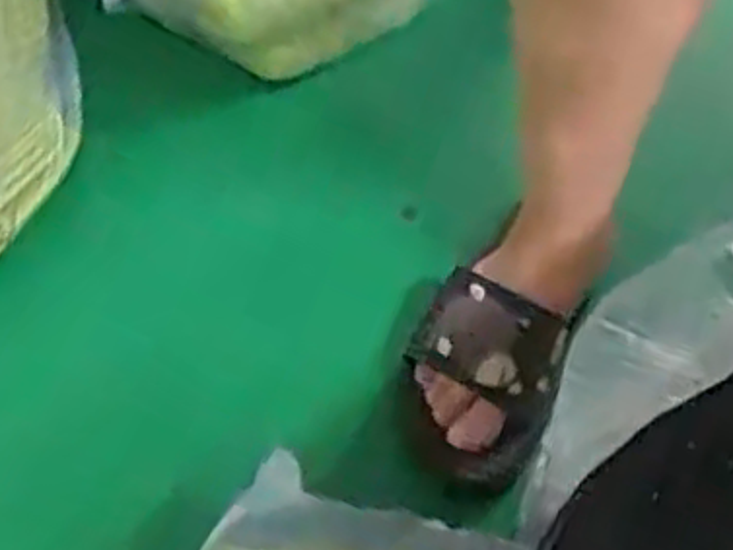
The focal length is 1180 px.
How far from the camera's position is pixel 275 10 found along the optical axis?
31.99 inches

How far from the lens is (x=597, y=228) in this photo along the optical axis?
2.378 feet

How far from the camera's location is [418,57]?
1.01m

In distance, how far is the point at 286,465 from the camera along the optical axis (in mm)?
659

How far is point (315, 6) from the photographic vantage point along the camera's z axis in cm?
84.0

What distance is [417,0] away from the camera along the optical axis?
89.8 centimetres

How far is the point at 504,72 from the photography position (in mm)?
1014

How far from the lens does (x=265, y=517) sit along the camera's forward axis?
2.046ft

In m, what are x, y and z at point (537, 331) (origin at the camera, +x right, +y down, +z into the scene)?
(0.105, 0.032, 0.724)

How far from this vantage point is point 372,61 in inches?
39.53

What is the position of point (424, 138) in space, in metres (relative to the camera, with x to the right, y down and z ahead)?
(0.051, -0.119, 1.012)
